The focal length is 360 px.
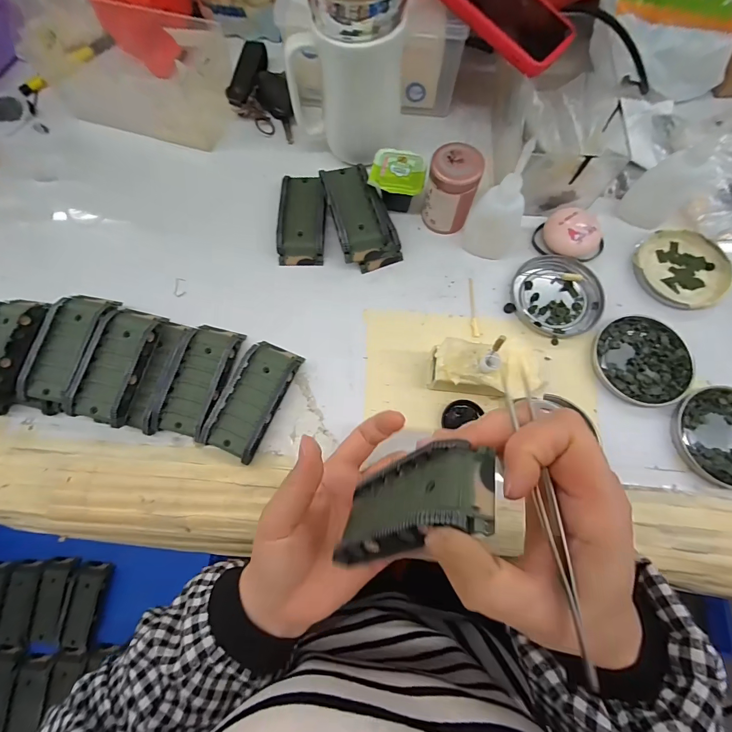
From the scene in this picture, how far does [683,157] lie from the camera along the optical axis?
295mm

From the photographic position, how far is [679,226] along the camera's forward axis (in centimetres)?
33.6

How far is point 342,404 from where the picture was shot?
30.6 cm

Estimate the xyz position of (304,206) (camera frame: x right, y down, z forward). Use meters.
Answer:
(-0.060, -0.157, 0.353)

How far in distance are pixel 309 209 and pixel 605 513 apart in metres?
0.334

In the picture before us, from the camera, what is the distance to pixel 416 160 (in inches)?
13.17

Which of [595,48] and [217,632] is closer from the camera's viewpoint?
[217,632]

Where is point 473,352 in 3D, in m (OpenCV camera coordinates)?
(0.084, -0.011, 0.281)

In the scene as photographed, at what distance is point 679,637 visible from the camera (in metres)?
0.180

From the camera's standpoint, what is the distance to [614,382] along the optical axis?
0.993ft

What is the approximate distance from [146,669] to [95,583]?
1.133ft

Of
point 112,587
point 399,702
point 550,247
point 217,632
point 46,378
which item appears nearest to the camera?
point 399,702

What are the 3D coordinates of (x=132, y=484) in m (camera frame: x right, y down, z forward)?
(-0.183, 0.093, 0.282)

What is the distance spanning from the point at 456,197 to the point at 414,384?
0.164m

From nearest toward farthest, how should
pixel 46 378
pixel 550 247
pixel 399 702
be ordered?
pixel 399 702, pixel 46 378, pixel 550 247

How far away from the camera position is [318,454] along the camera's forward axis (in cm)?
19.1

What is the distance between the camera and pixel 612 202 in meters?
0.358

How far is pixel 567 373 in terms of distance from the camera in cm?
30.9

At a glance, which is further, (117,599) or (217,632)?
(117,599)

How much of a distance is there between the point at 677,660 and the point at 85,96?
68.6 cm

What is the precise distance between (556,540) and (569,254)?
0.275 m

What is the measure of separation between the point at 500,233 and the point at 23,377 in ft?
1.363

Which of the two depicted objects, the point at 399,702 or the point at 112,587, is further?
the point at 112,587
